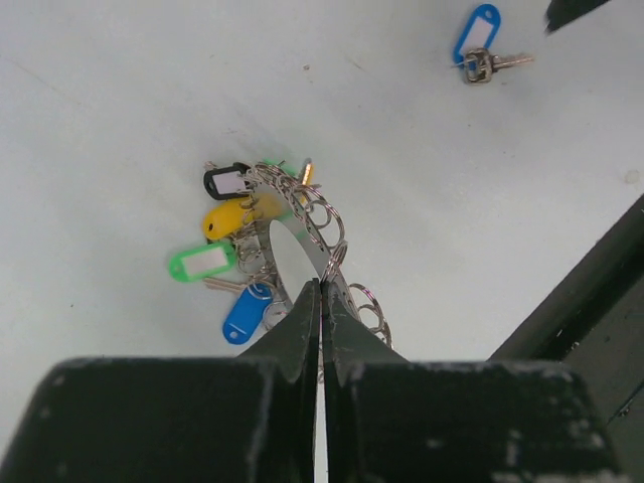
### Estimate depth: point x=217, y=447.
About 3.0 centimeters

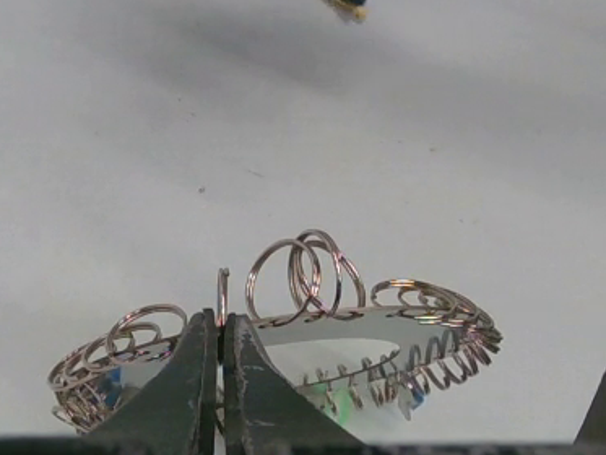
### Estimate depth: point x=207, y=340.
About 12.2 centimeters

